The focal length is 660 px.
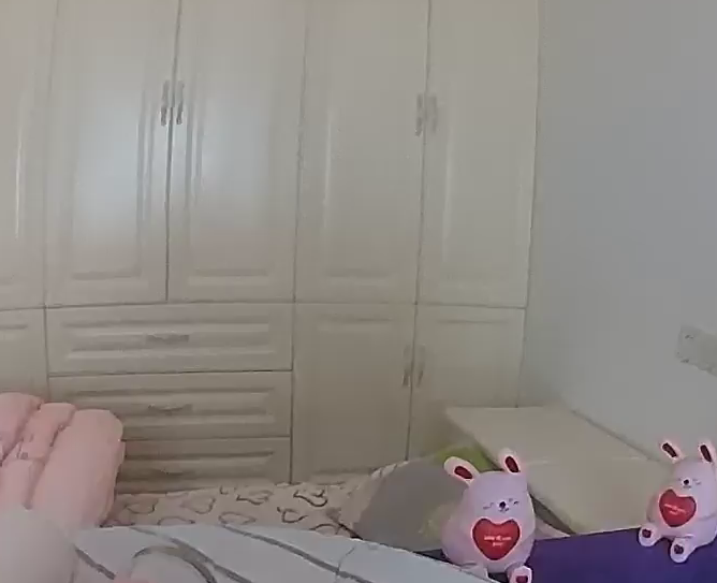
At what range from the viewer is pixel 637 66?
165.1cm

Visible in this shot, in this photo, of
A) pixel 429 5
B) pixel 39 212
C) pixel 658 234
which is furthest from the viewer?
pixel 429 5

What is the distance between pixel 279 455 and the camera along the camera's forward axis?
211.9 centimetres

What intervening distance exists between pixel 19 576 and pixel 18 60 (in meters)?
1.969

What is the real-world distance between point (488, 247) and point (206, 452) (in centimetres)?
115.8

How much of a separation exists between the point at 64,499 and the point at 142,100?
1306mm

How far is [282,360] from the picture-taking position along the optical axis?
2.105 metres

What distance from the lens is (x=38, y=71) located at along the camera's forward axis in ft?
6.116

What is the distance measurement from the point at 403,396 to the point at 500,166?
0.853m

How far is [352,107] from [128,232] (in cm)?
79.8

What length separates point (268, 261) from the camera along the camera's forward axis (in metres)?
2.078

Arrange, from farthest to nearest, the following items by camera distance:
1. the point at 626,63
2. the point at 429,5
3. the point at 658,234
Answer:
the point at 429,5 → the point at 626,63 → the point at 658,234

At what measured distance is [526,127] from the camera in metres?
2.209

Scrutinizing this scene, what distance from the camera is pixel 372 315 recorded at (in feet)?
7.084

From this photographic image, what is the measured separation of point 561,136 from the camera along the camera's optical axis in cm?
204.7

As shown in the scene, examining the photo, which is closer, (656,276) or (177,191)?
(656,276)

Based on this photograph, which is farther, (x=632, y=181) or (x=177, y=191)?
(x=177, y=191)

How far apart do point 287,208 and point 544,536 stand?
4.268 feet

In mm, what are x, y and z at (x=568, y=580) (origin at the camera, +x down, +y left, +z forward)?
(349, -265, 737)

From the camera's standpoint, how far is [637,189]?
1665mm

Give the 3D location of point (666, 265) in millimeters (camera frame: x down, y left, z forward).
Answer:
(-95, -758, 1532)

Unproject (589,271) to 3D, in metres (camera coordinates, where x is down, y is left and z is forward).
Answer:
(-0.080, -0.673, 1.871)
